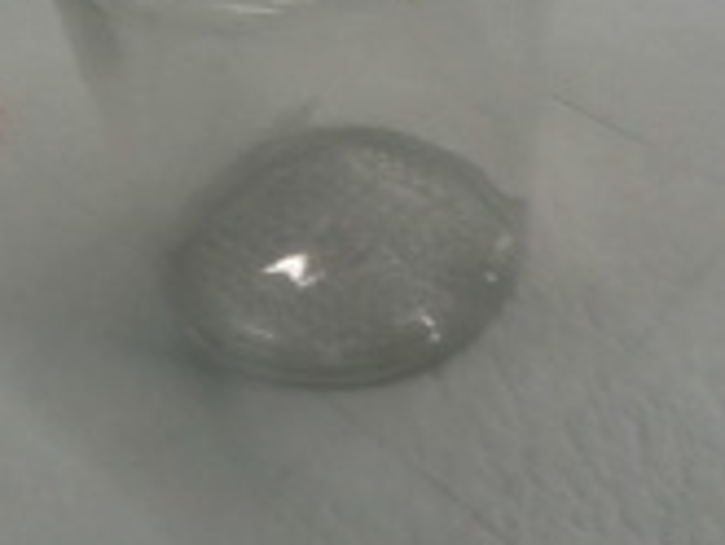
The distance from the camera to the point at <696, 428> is 166 millimeters.
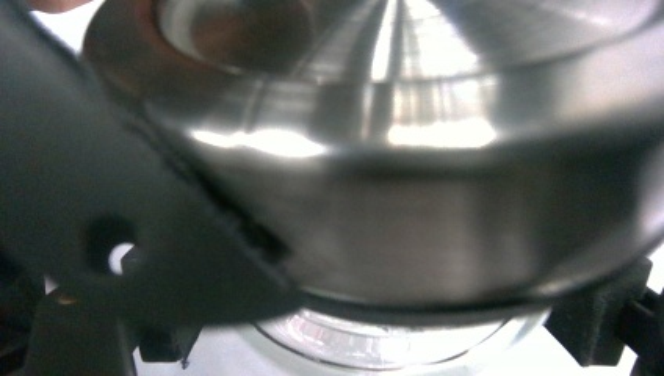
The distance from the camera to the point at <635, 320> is 64 millimeters.
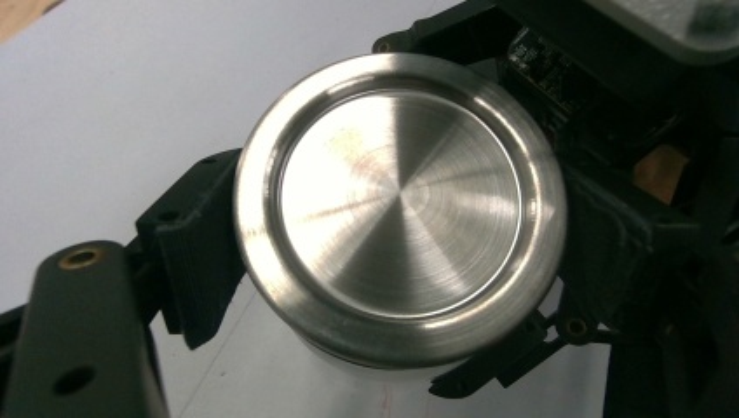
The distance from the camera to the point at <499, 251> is 78 millimeters.
